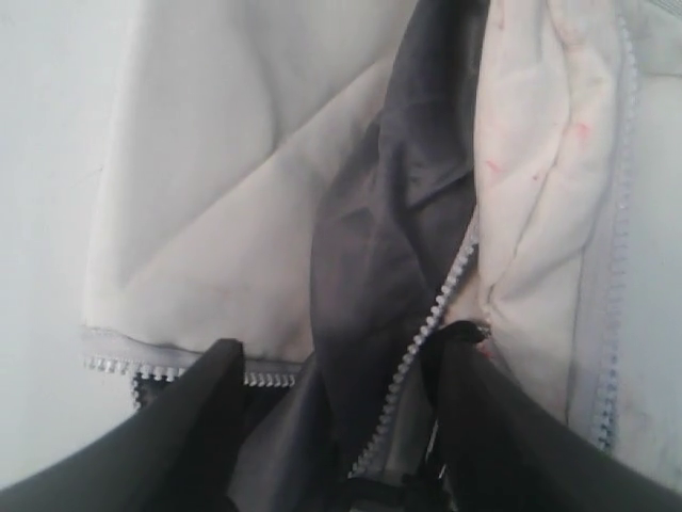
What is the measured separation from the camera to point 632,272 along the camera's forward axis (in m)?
0.201

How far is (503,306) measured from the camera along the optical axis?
13.0cm

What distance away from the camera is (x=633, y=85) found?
0.129 m

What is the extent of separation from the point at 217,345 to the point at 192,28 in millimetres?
104

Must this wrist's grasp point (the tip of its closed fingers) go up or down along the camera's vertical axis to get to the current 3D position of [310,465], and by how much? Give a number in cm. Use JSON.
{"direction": "down", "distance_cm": 3.5}

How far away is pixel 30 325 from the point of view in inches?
6.47

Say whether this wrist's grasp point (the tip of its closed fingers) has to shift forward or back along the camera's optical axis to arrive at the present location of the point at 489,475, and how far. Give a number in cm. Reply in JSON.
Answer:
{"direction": "back", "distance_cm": 3.2}

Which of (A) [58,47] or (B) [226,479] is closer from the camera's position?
(B) [226,479]

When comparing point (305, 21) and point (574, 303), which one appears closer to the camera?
point (574, 303)

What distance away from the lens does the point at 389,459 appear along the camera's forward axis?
0.158 m

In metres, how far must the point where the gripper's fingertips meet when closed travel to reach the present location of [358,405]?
0.033

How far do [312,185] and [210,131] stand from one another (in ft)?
0.125

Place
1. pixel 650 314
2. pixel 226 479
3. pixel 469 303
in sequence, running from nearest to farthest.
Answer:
pixel 226 479 → pixel 469 303 → pixel 650 314

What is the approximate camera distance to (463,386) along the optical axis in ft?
0.330

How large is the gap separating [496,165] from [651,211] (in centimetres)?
11.2

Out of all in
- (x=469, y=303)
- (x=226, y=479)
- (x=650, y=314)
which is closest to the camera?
(x=226, y=479)

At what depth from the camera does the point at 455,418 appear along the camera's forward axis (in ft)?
0.347

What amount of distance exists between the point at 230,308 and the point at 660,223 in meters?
0.165

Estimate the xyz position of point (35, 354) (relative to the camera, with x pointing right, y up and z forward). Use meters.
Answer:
(-0.095, -0.038, 0.164)

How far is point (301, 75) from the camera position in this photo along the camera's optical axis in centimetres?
18.1

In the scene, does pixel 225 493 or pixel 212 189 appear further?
pixel 212 189

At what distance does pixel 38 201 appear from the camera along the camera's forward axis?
0.167 metres

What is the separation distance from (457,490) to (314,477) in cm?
6.0

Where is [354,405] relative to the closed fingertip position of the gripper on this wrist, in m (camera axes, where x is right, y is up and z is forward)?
(0.002, -0.017, 0.028)

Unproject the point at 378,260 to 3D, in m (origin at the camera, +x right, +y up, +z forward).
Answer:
(0.010, -0.008, 0.136)

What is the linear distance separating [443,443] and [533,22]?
0.096 meters

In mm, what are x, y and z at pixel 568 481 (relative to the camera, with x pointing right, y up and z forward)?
(29, -32, 68)
